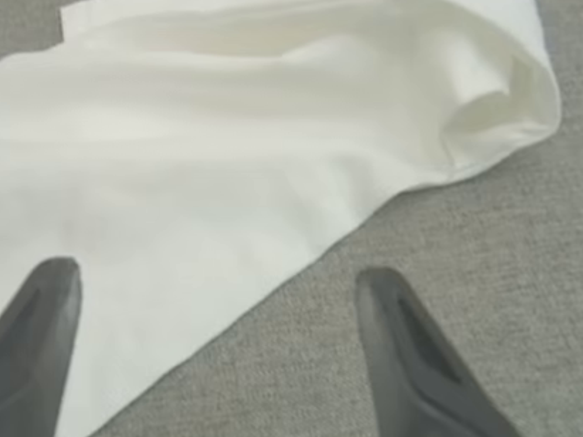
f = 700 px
How far does the spot at (509, 344) lie from the point of view of this shot? Answer in a sentence. -> Looking through the camera, the spot at (509, 344) is about 17.9 cm away.
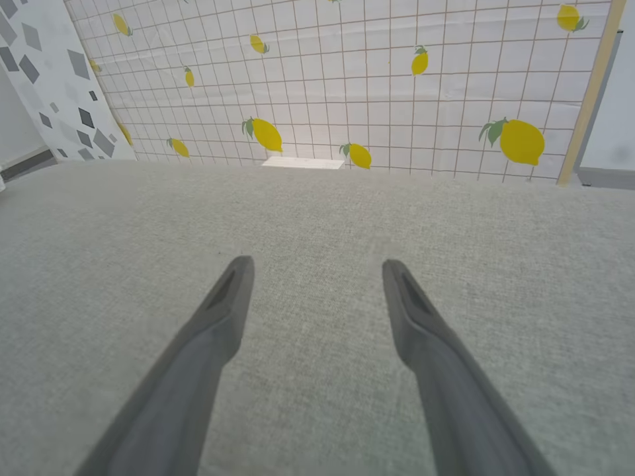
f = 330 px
How far does the lemon-patterned grid wall located at (378, 80) lie from the point of view of this shot? Answer in a sentence. -> Looking through the camera, the lemon-patterned grid wall located at (378, 80) is about 68.9 cm away.
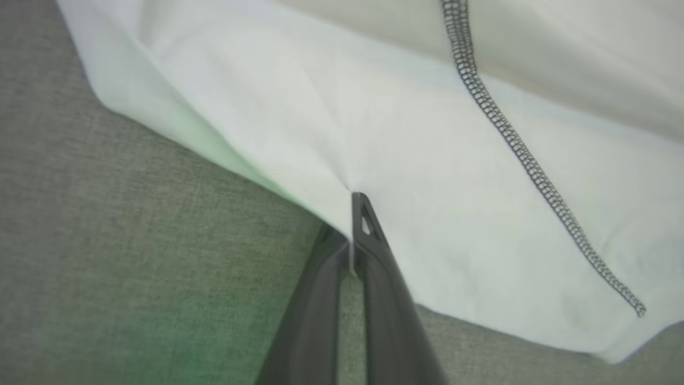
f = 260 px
How far does the spot at (627, 264) lie from the point of view of this shot? Answer in a sentence. -> Looking through the camera, the spot at (627, 264) is about 14.0 cm away.
